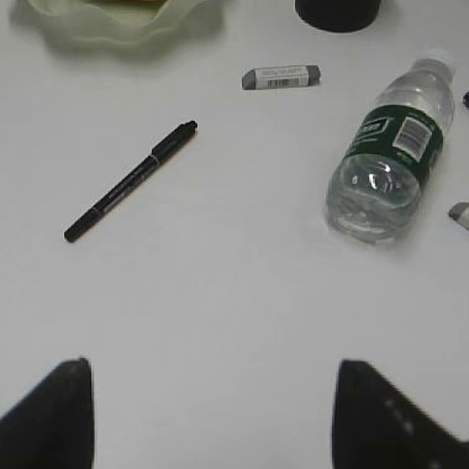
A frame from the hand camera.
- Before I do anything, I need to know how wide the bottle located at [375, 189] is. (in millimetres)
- Roughly 54 millimetres
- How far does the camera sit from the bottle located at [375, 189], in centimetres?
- Roughly 39.1 centimetres
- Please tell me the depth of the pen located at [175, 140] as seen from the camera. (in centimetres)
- Roughly 46.7 centimetres
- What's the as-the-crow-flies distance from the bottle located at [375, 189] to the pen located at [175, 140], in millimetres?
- Roughly 158 millimetres
